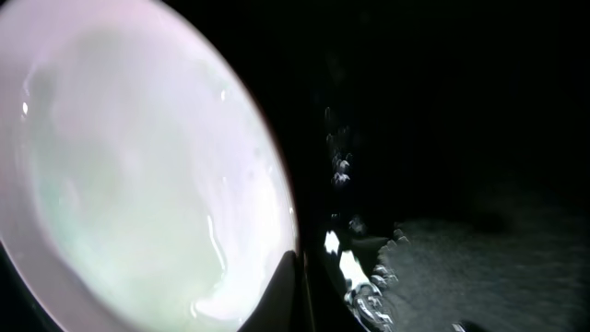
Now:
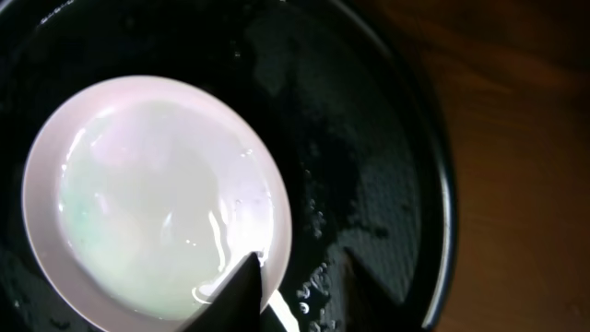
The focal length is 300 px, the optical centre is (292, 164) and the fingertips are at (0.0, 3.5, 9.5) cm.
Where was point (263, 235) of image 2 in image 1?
[267, 228]
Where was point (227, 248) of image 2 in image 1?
[220, 248]
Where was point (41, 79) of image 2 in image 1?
out of view
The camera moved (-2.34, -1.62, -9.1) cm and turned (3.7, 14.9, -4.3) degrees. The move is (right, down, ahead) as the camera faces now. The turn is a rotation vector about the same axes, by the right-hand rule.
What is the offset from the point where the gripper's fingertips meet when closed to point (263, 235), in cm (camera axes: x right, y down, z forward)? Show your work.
Match in image 1: (267, 228)
Lens distortion: small
Corrected for the turn = (267, 228) rotated by (-3.7, -14.9, 4.3) degrees = (178, 248)
Disparity in x = 178 - 263 = -85 px
Pixels from centre = 178 - 292 = -114 px
Depth = (focal length * move right - pixels from centre * move ahead) / disparity = (300 * (-2.34) - (-114) * (-9.1)) / (-85) = (-702 - 1037.4) / (-85) = -1739.4 / (-85) = 20.5 cm
Right of the camera = (x - centre x) * depth / focal length = (263 - 292) * 20.5 / 300 = -2.0 cm
Down from the camera = (y - centre y) * depth / focal length = (235 - 164) * 20.5 / 300 = 4.9 cm
From the fingertips = (right, down, depth) - fingertips = (-2.0, 4.9, 20.5) - (0.0, 3.5, 9.5) = (-2.0, 1.4, 11.0) cm
Would the fingertips close on that exact spot? no
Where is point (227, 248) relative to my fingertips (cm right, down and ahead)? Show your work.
Match in image 1: (220, 248)
Lens distortion: small
Corrected for the turn = (220, 248) rotated by (-3.7, -14.9, 4.3) degrees = (119, 270)
Disparity in x = 119 - 227 = -108 px
Pixels from centre = 119 - 292 = -173 px
Depth = (focal length * move right - pixels from centre * move ahead) / disparity = (300 * (-2.34) - (-173) * (-9.1)) / (-108) = (-702 - 1574.3) / (-108) = -2276.3 / (-108) = 21.1 cm
Right of the camera = (x - centre x) * depth / focal length = (227 - 292) * 21.1 / 300 = -4.6 cm
Down from the camera = (y - centre y) * depth / focal length = (248 - 164) * 21.1 / 300 = 5.9 cm
From the fingertips = (right, down, depth) - fingertips = (-4.6, 5.9, 21.1) - (0.0, 3.5, 9.5) = (-4.6, 2.4, 11.6) cm
Would the fingertips close on that exact spot? no
